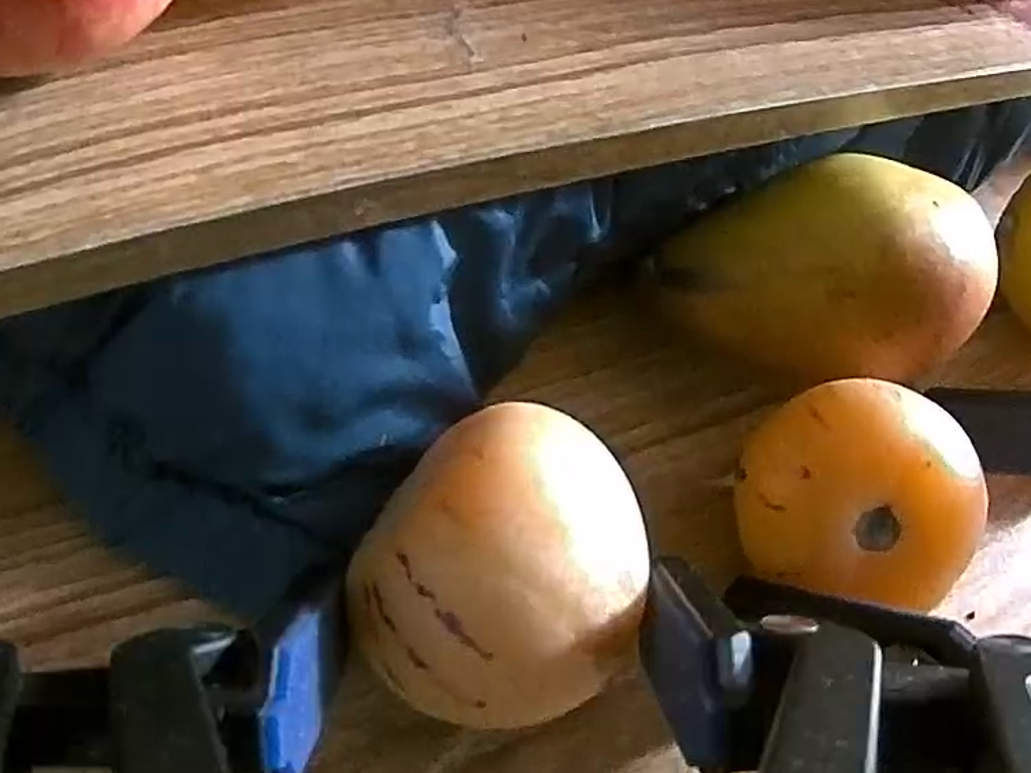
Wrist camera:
distance from camera to the pale striped fruit: 0.12 m
width across the pale striped fruit: 0.04 m
